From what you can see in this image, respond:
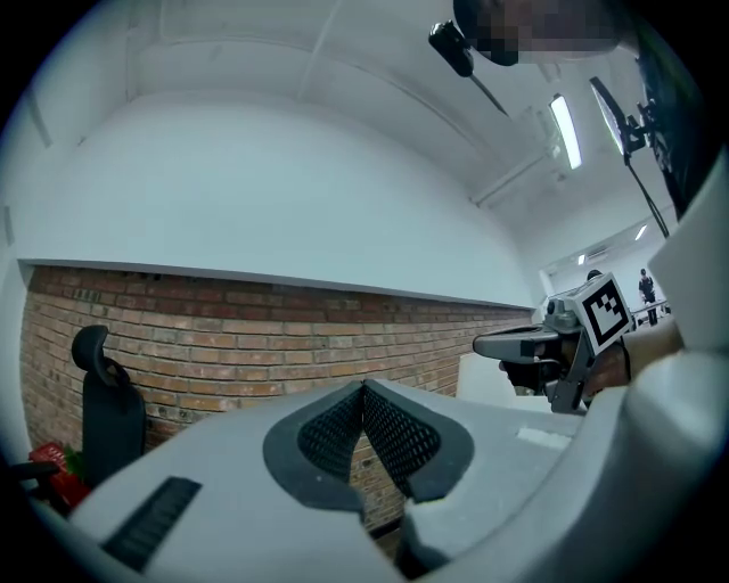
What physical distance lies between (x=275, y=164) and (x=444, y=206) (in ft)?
4.571

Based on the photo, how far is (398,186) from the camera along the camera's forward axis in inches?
44.50

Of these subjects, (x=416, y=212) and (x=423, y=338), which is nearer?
(x=423, y=338)

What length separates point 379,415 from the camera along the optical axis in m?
0.085

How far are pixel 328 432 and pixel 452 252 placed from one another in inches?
53.90

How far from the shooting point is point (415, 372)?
0.898m

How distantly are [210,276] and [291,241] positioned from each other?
335mm

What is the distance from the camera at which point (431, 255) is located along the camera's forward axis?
1.043 m

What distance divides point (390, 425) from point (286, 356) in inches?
26.47

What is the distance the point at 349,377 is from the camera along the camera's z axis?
0.727 meters

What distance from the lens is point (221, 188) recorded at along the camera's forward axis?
0.545 meters

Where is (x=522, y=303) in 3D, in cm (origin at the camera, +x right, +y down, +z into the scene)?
(208.2, 12.6, 181.8)

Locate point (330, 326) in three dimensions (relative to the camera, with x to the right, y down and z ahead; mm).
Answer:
(-151, 146, 761)

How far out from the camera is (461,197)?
1.749m

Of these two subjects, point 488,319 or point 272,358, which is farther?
point 488,319

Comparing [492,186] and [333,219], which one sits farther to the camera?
[492,186]

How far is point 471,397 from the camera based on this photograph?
460mm

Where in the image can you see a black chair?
[107, 416]
